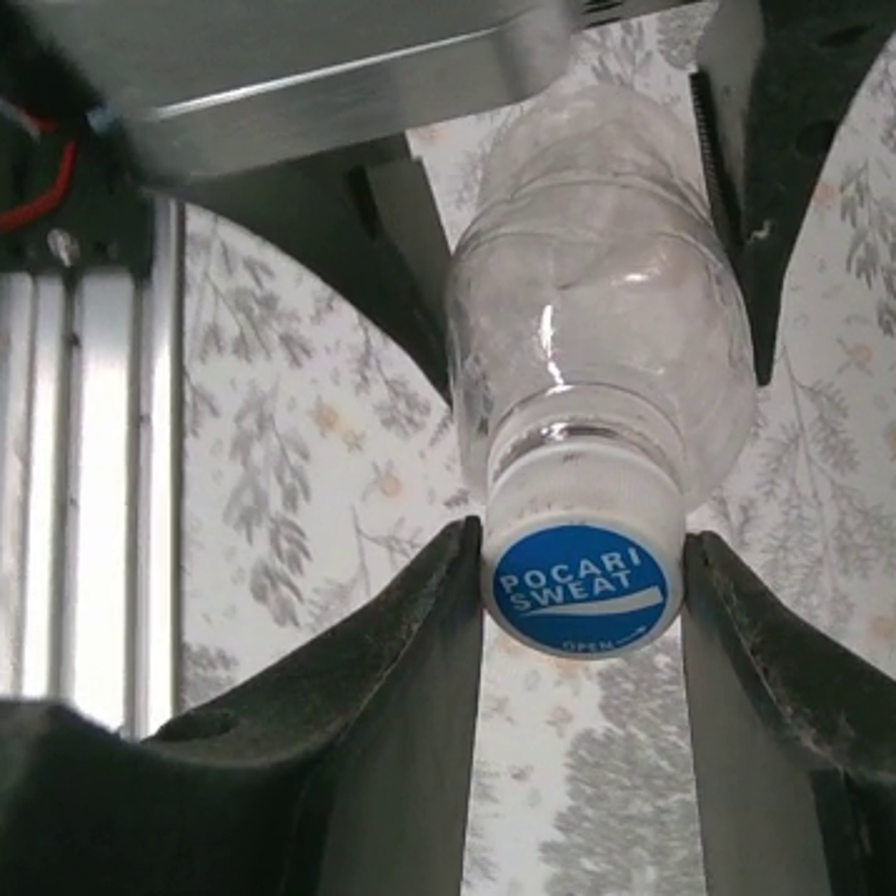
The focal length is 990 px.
Query: If you crop this photo from the top edge downward, is the cap near (581,581) the last of the two to be cut away, compared with the bottle near (604,394)?
Result: Yes
Query: To get the bottle near (604,394) more centred, should the arm rotate the camera a bit left?
Result: No
